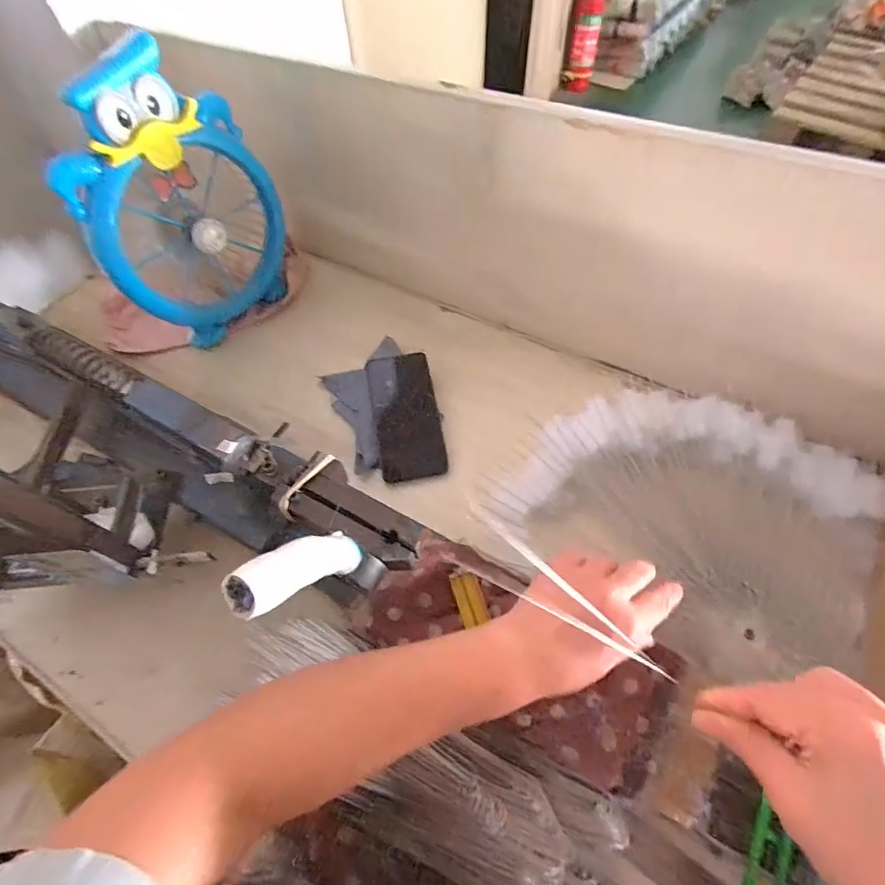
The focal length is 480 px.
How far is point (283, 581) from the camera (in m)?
0.262
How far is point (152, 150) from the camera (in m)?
0.529
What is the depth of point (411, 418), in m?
0.561
